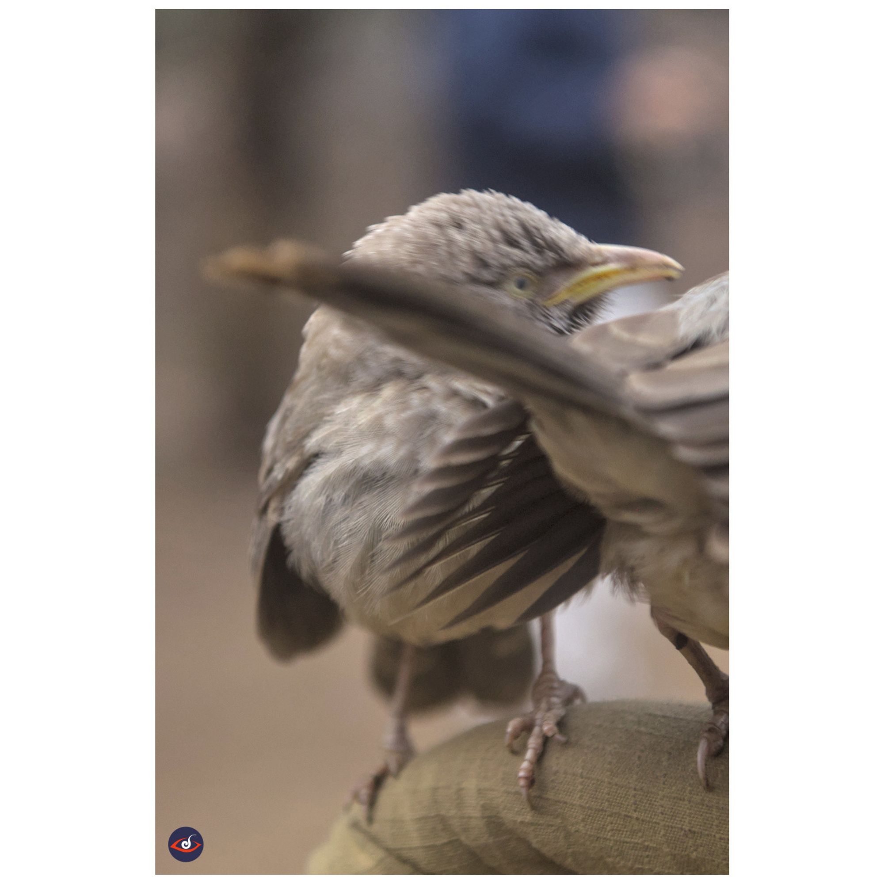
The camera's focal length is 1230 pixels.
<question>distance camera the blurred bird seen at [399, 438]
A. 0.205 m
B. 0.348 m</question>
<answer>A. 0.205 m</answer>
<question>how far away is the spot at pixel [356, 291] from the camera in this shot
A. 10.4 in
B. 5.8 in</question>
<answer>B. 5.8 in</answer>
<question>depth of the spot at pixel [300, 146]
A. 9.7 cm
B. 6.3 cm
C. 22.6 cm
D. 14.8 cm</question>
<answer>C. 22.6 cm</answer>
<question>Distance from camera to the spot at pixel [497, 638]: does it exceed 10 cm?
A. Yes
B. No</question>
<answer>A. Yes</answer>
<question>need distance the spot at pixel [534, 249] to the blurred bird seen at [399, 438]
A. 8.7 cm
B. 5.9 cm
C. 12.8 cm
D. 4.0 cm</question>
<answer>D. 4.0 cm</answer>
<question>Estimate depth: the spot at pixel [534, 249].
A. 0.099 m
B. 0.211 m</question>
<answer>B. 0.211 m</answer>
